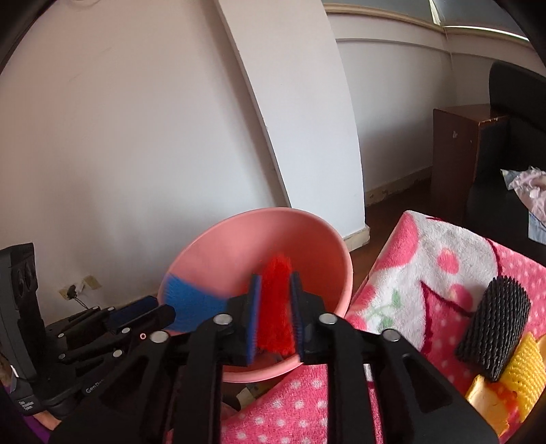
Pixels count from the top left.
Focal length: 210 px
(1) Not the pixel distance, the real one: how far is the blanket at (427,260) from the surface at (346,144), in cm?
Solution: That's roughly 51 cm.
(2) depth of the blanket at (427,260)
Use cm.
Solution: It's 18 cm away.
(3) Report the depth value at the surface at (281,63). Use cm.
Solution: Looks like 42 cm.
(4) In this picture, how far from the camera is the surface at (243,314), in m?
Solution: Close to 0.09 m.
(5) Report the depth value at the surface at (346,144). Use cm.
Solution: 59 cm.
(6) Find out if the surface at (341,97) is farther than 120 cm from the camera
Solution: no
